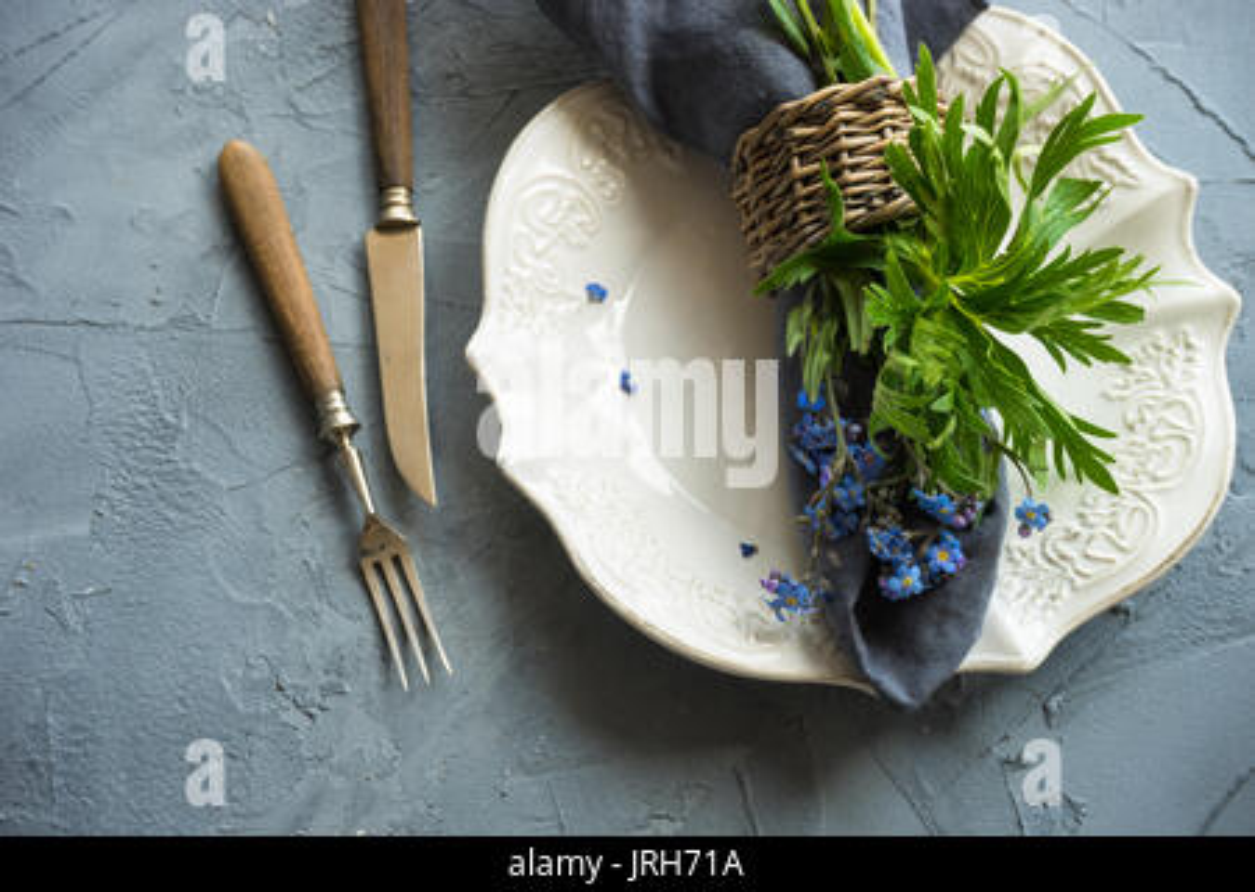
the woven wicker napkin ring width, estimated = 5 centimeters.
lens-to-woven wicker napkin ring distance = 55 centimeters.
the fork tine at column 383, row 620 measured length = 5 centimeters.
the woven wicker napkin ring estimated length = 7 centimeters.
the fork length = 20 centimeters.
